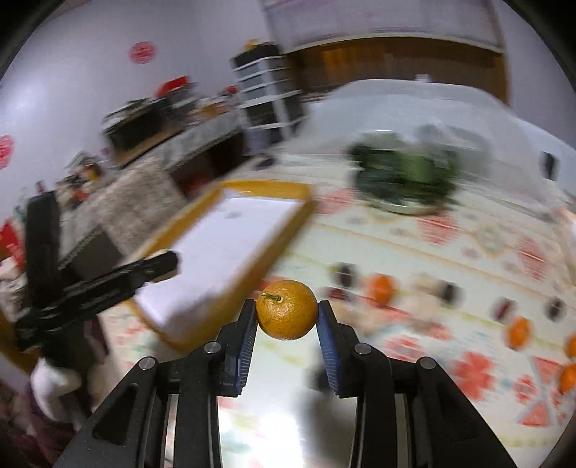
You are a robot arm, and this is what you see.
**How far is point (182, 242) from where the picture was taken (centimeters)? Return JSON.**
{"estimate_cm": 41.3}

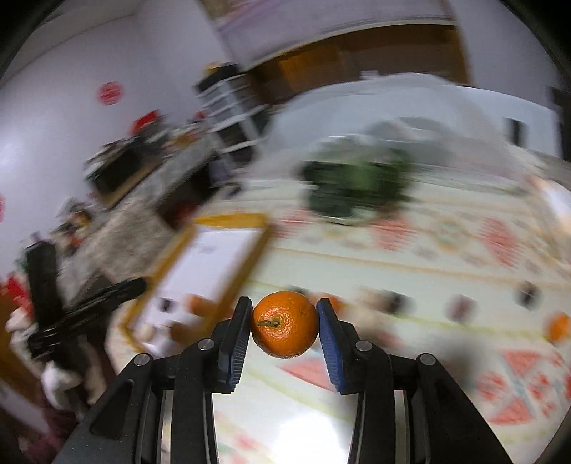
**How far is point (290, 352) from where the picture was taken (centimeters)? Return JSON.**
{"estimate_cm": 9.9}

